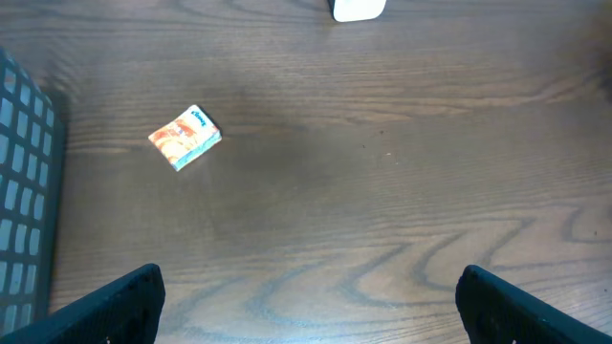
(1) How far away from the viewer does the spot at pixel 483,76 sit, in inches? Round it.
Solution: 20in
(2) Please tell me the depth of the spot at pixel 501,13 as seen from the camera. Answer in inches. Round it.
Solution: 23in
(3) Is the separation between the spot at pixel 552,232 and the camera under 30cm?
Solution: no
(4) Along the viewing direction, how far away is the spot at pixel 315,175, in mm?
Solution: 426mm
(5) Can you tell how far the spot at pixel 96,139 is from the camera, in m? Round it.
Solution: 0.40m
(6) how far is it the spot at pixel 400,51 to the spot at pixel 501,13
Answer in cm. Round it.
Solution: 24cm
